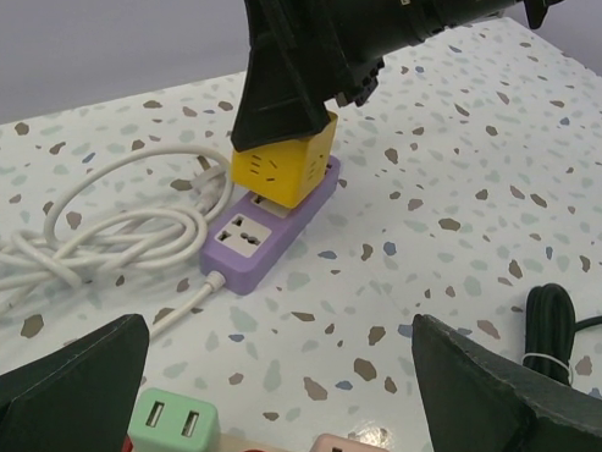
- distance the green USB charger near (177, 429) to the purple power strip near (268, 227) (metres): 0.186
- real distance the point at (60, 186) to the point at (421, 301) (metres): 0.330
- the point at (377, 128) to the point at (561, 65) dist (metres): 0.347
- the purple power strip near (268, 227) farther than the green USB charger near (177, 429) by (metres): 0.157
